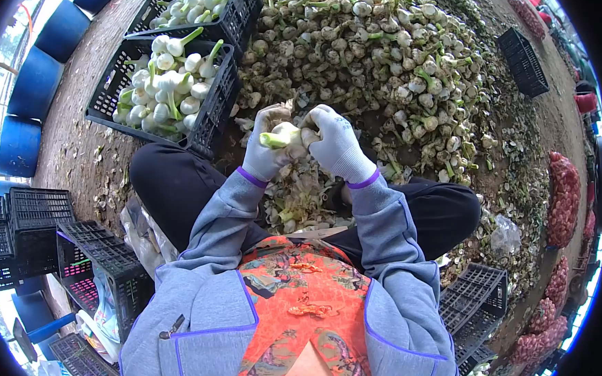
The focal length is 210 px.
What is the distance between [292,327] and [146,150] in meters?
0.380

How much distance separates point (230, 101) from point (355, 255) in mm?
610

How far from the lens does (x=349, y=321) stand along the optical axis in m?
0.203

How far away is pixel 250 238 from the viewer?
444 mm

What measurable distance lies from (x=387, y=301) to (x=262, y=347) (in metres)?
0.162

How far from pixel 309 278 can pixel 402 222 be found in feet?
0.577

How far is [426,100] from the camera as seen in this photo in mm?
585

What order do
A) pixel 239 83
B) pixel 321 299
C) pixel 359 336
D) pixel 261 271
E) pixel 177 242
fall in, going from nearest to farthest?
1. pixel 359 336
2. pixel 321 299
3. pixel 261 271
4. pixel 177 242
5. pixel 239 83

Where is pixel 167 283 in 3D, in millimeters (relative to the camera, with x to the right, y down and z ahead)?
(-198, 145, 246)

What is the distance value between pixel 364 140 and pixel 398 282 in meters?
0.610

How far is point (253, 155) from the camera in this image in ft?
1.104

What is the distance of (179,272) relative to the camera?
0.887 ft

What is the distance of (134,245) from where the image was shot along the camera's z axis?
22.78 inches

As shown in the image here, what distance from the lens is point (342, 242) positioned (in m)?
0.468

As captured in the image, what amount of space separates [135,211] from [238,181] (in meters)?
0.637

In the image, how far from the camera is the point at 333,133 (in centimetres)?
30.4

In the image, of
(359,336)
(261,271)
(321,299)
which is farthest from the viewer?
(261,271)

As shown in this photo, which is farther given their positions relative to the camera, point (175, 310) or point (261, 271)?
point (261, 271)

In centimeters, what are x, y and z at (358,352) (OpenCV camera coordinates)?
(5.9, 16.2, 15.6)

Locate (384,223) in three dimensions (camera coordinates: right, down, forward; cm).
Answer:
(13.7, 5.9, 32.5)

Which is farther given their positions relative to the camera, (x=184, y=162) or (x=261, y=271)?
(x=184, y=162)

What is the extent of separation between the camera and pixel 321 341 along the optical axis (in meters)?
0.172

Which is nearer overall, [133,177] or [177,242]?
[133,177]
